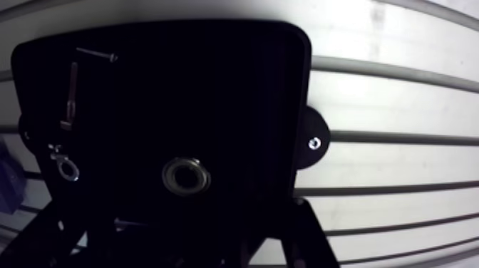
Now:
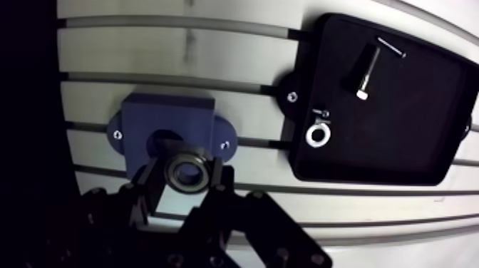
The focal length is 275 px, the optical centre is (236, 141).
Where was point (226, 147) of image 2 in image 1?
[13, 180]
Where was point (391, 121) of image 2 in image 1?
[147, 147]
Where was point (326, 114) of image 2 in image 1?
[59, 148]
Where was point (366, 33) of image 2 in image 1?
[67, 48]
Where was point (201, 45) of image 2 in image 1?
out of view
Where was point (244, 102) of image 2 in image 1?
[14, 141]
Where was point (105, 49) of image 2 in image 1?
out of view
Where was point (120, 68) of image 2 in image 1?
out of view
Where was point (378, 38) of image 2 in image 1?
[77, 48]
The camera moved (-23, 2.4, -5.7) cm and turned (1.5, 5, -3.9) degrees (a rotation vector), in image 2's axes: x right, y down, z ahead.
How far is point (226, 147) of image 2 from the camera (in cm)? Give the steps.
Same point in image 1: (13, 180)
Lens distortion: too large to triangulate
Depth ~ 23.7 cm
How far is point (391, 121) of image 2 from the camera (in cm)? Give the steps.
Same point in image 1: (147, 147)
Lens distortion: too large to triangulate
Depth ~ 23.6 cm
